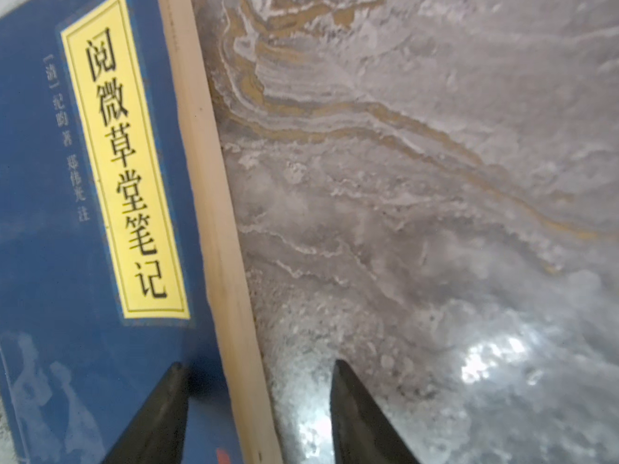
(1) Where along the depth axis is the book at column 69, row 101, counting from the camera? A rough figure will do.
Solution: Around 11 centimetres.
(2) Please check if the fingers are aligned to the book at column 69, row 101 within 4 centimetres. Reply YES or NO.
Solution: NO
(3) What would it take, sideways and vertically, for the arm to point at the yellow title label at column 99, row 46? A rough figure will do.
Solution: It needs 5 centimetres left and 8 centimetres up.
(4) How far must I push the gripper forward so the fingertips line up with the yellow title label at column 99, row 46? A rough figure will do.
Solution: Still 4 centimetres.
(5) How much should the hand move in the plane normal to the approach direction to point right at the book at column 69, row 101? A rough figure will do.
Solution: Move the gripper 7 centimetres left and 7 centimetres up.
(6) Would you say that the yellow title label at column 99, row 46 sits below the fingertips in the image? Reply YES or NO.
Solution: NO.
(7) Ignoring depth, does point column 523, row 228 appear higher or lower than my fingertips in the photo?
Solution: In the photo, point column 523, row 228 appears higher than the fingertips.
